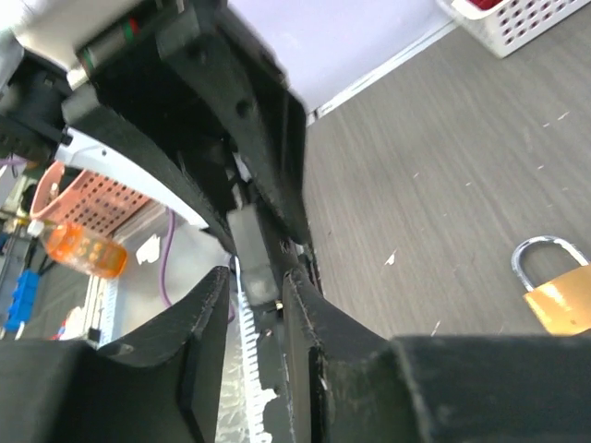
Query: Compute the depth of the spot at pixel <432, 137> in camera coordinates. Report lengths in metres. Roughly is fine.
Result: About 0.56 metres
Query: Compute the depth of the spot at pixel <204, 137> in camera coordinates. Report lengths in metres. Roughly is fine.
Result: About 0.21 metres
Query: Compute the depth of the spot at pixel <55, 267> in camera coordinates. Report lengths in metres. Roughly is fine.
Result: About 3.16 metres
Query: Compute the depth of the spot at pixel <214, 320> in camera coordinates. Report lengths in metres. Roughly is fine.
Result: About 0.10 metres
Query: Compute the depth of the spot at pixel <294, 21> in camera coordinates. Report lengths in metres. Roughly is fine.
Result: About 0.67 metres
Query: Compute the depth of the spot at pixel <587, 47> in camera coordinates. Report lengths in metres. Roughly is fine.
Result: About 0.49 metres
